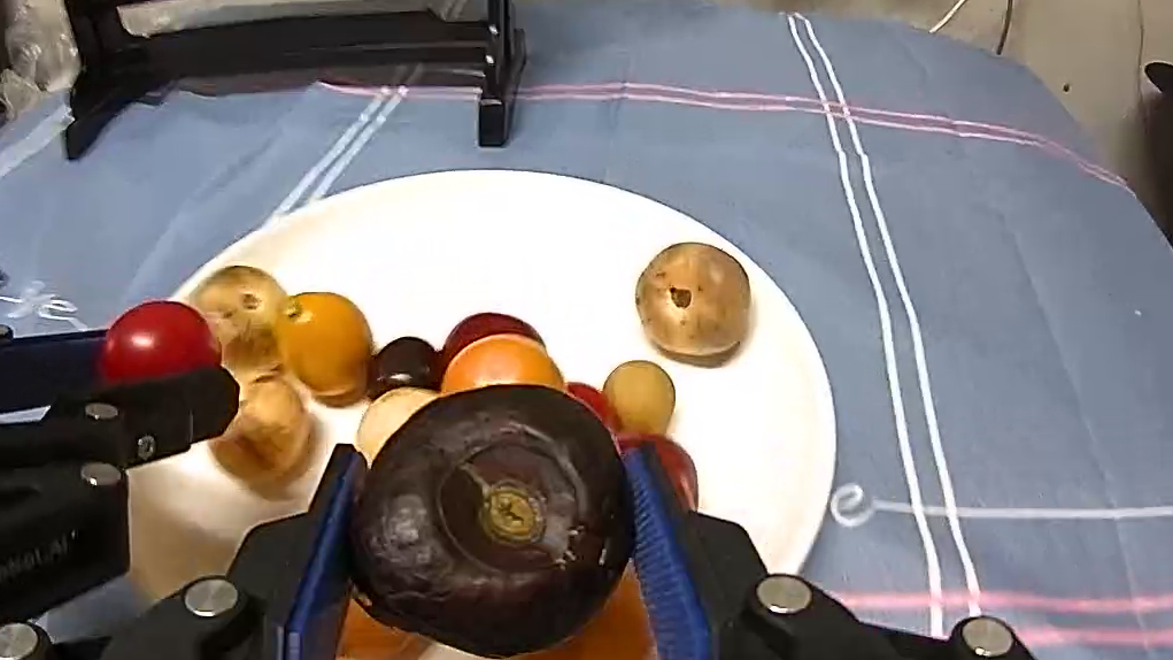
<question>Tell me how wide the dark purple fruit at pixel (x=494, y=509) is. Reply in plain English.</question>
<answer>Around 43 millimetres across.</answer>
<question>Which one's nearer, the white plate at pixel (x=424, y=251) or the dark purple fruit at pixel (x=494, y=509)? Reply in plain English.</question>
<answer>It's the dark purple fruit.</answer>
